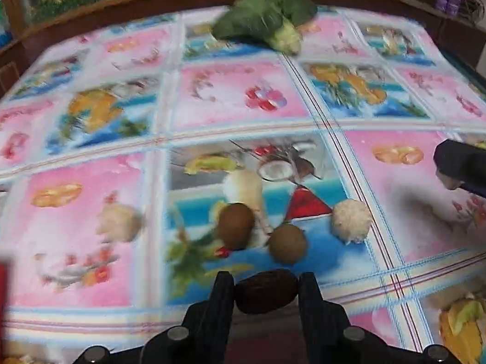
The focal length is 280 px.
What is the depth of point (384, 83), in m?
0.31
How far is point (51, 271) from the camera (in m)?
0.15
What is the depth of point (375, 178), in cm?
20.5
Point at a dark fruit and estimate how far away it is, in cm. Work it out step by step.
Location: (267, 290)
Edges: (260, 272), (272, 310)
Size in pixels = sqrt((272 - 260)**2 + (310 - 272)**2) = 40 px
Actual size ~ 1.7 cm
Distance from the camera = focal length * actual size / size in pixels = 280 * 1.7 / 40 = 11.9 cm
